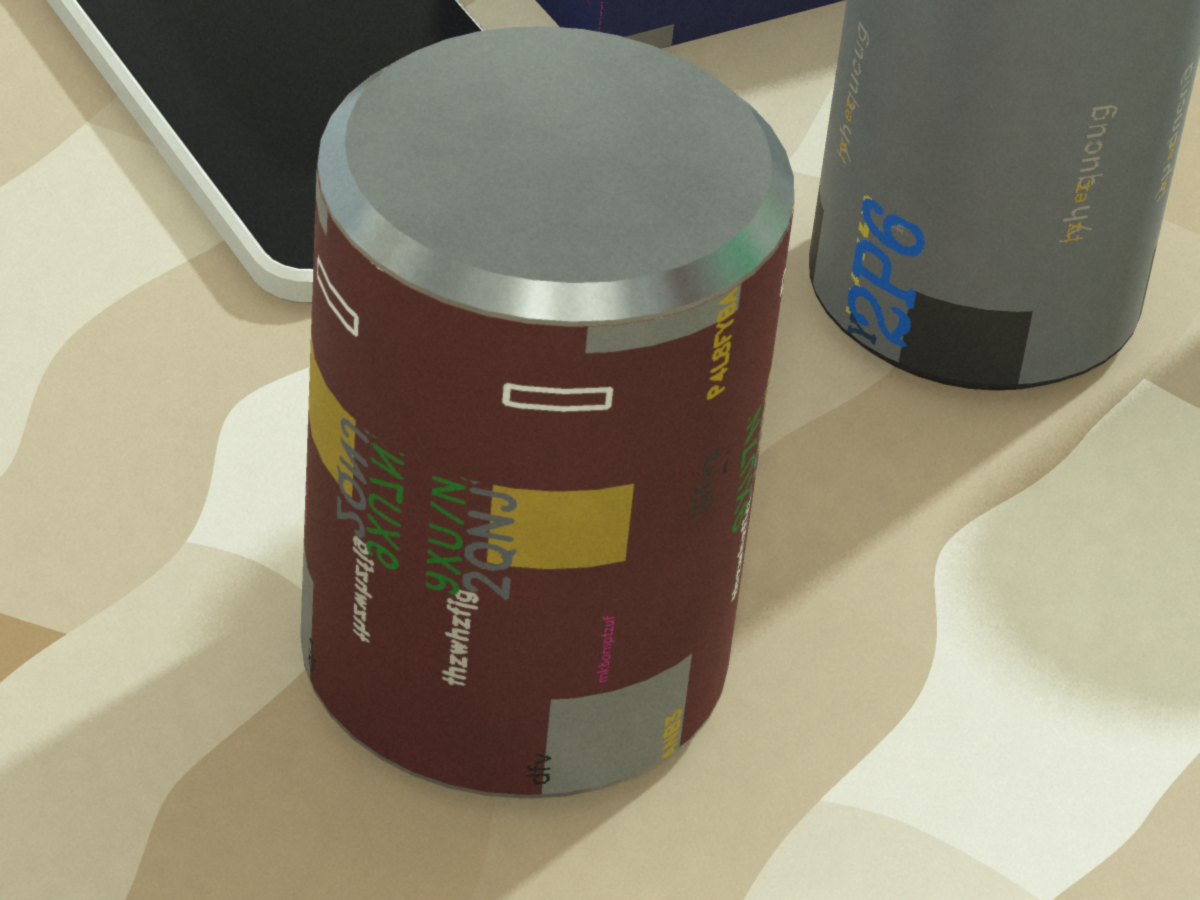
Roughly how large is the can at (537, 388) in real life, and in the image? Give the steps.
Actual size ~ 12.6 cm
Edge pixels: (504, 796), (568, 28)
Size in the image = sqrt((568 - 504)**2 + (796 - 28)**2) = 771 px
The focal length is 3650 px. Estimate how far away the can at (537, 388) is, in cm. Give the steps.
Distance = focal length * actual size / size in the image = 3650 * 12.6 / 771 = 59.6 cm
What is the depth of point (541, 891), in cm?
59.5
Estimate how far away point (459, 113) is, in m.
0.568
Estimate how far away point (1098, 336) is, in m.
0.695
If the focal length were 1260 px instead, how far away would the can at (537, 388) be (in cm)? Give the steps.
Distance = focal length * actual size / size in the image = 1260 * 12.6 / 771 = 20.6 cm
